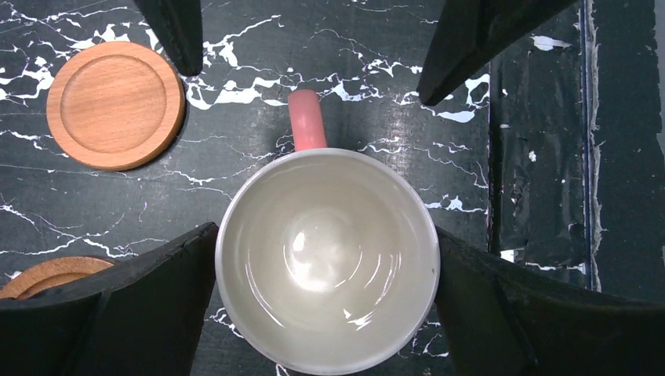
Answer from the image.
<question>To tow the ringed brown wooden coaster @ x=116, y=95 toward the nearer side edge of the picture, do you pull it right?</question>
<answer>no</answer>
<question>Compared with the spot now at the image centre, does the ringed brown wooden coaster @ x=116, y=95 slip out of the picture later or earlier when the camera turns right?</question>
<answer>earlier</answer>
